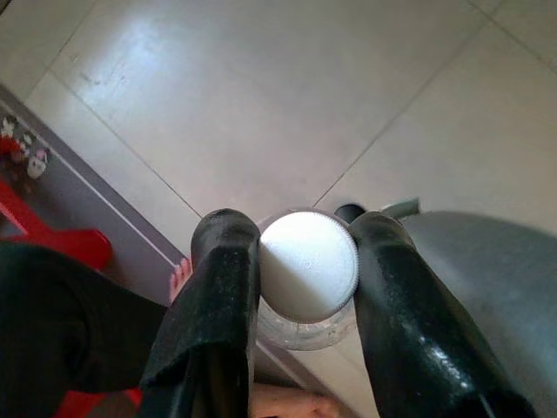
Estimate the camera's range to the white ribbed cap @ (309, 264). (in centimeters) -> 8.6
whats closer to the camera the spot at (259, 116) or the spot at (359, 313) -> spot at (359, 313)
Now determine: the spot at (221, 284) or the spot at (454, 187), which is farther from the camera? -> spot at (454, 187)
Which is the far one, the spot at (62, 362) or the spot at (528, 34)? -> spot at (528, 34)
Between the spot at (528, 34) and the white ribbed cap @ (309, 264), how far is it (centimeters)? -> 66.9
How distant is the spot at (62, 362) from the spot at (359, 313) (centimeters)? -> 27.0
